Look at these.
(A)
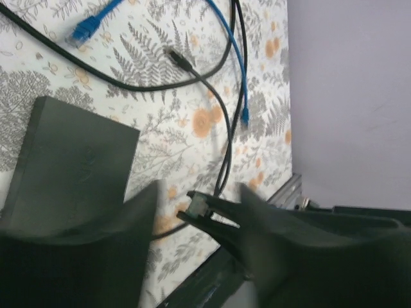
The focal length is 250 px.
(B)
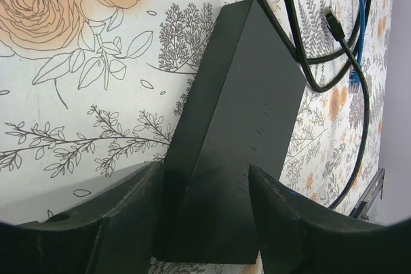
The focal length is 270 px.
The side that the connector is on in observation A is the left.
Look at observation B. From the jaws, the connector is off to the right as seen in the photo.
